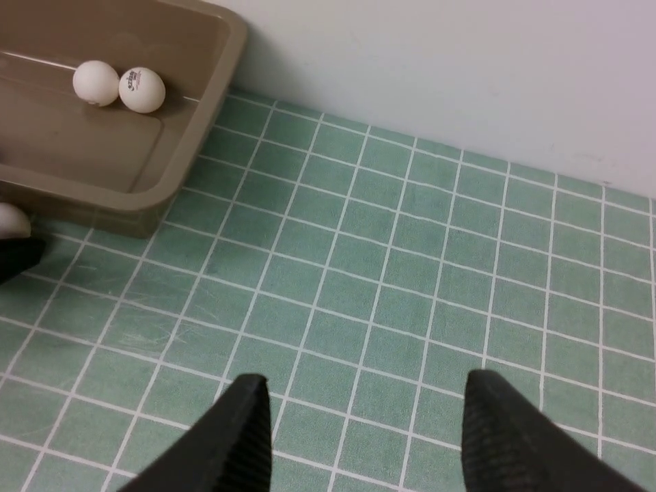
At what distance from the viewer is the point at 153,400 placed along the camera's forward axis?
45.2 centimetres

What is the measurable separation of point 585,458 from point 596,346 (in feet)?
1.591

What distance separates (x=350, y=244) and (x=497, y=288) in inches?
5.35

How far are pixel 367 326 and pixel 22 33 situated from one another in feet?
1.400

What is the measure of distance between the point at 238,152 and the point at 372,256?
16.4 centimetres

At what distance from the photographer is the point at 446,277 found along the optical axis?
1.782ft

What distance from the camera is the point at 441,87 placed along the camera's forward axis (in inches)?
22.77

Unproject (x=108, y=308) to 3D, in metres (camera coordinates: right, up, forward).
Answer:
(-0.170, -0.049, 0.488)

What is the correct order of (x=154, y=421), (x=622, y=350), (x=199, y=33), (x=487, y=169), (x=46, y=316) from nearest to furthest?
(x=154, y=421) → (x=46, y=316) → (x=622, y=350) → (x=199, y=33) → (x=487, y=169)

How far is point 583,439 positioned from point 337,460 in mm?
194

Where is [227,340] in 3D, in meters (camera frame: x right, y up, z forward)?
(-0.078, -0.074, 0.484)

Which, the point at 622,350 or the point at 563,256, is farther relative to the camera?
the point at 563,256

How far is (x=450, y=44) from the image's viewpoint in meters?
0.538

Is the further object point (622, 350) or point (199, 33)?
point (199, 33)

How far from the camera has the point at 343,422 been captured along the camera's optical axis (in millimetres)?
460

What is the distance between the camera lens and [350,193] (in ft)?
1.906

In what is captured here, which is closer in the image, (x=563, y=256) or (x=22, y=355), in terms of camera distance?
(x=22, y=355)

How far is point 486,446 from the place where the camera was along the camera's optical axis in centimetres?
10.0

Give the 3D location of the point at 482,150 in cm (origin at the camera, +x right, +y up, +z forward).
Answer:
(15.8, 9.7, 63.0)

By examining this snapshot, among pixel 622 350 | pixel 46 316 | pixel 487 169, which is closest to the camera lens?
pixel 46 316

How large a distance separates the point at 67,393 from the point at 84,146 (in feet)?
0.762

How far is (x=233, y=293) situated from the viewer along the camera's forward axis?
50.8cm

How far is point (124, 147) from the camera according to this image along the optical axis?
57.4cm
